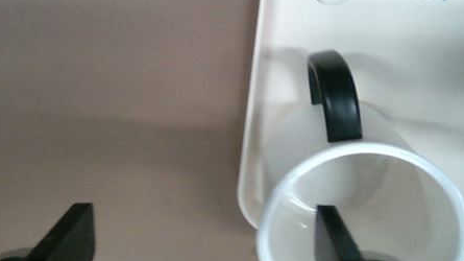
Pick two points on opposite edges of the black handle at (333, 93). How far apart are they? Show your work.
Physical span ≈ 4.4 cm
Opposite edges: (327, 51), (340, 140)
Span in pixels = √((340 − 327)² + (140 − 51)²) = 90 px
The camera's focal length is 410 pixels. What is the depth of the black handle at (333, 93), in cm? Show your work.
Depth = focal length × physical span / span in pixels = 410 × 4.4 / 90 = 20.0 cm
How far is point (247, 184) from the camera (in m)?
0.266
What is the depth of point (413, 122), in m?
0.255
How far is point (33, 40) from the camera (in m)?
0.260
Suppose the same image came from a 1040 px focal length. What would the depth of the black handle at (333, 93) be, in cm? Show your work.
Depth = focal length × physical span / span in pixels = 1040 × 4.4 / 90 = 50.8 cm
